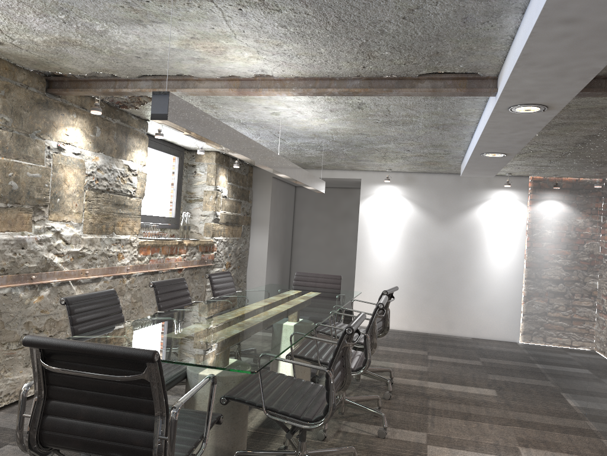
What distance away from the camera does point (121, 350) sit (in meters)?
1.63

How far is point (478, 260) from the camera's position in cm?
692

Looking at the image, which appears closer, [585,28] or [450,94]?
[585,28]

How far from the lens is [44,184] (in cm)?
353

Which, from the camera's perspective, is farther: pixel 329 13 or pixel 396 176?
pixel 396 176

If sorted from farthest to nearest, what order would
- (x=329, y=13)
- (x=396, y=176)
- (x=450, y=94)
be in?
(x=396, y=176) > (x=450, y=94) > (x=329, y=13)

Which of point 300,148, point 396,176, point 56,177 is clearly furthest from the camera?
point 396,176

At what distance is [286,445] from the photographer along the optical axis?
286cm

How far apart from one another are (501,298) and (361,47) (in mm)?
5170

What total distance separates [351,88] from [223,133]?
3.01 ft

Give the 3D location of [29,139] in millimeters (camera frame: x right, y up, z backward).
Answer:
(-1767, 571, -3388)

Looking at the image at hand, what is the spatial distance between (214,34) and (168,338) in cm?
145

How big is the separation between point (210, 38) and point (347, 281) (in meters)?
6.47

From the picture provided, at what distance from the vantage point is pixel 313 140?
520 cm

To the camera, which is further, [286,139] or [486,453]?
[286,139]

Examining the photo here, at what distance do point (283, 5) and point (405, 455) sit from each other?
246cm

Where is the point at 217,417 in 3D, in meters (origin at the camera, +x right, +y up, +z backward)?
(-0.35, -0.76, -2.11)

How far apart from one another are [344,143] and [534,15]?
3.43m

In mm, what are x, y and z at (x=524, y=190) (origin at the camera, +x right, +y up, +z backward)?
(2869, 480, -6811)

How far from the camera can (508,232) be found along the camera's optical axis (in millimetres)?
6847

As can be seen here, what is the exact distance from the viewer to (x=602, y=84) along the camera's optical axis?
277cm

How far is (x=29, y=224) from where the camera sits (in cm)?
344

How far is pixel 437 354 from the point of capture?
574 centimetres
